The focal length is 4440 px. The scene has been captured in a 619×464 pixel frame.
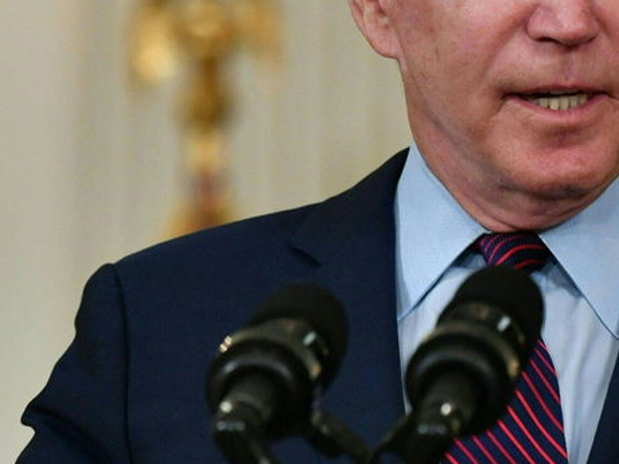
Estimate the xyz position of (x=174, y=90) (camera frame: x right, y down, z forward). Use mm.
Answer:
(-347, -363, 11400)

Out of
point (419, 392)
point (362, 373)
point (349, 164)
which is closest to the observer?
point (419, 392)

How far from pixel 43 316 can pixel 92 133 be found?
0.54 m

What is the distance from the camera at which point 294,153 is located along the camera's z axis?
1137 cm

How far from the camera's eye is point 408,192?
5.02 metres

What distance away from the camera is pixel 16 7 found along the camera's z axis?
37.5 feet

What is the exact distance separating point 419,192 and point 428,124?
87mm

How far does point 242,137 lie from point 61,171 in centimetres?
47

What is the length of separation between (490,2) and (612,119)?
0.18 metres

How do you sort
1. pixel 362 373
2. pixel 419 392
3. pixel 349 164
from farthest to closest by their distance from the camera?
pixel 349 164 > pixel 362 373 > pixel 419 392

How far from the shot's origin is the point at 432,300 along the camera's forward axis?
15.6 ft

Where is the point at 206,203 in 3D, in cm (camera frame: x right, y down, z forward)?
(-26, -7, 1109)

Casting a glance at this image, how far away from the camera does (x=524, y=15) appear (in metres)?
4.59

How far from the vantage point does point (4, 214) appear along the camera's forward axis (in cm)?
1133

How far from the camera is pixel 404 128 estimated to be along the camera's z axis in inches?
442

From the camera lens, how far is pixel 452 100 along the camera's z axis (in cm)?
477

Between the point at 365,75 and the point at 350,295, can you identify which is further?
the point at 365,75

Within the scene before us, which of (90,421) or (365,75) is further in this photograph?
(365,75)

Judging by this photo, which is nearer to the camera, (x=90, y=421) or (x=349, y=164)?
(x=90, y=421)

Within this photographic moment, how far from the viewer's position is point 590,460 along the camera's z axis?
4370 mm

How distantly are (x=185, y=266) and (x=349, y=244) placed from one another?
22cm

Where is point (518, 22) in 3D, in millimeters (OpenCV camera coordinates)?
(217, -218, 4606)

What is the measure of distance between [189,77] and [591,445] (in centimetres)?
695
